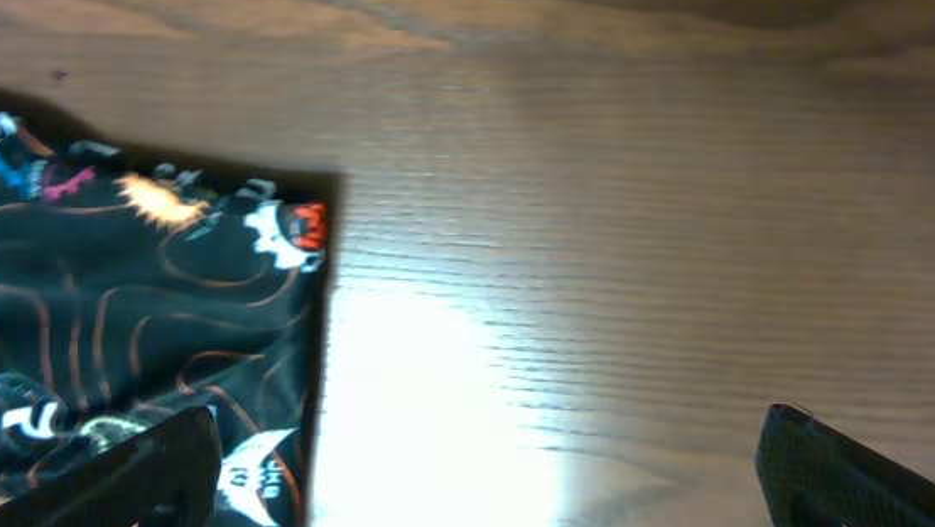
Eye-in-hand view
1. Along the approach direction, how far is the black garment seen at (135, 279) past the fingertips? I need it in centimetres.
12.0 centimetres.
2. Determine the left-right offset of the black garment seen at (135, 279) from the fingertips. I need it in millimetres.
Left by 140 millimetres.
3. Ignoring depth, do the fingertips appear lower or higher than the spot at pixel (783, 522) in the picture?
Higher.
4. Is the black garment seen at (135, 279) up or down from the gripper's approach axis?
Down.
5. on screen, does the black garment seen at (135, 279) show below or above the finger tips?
Above.
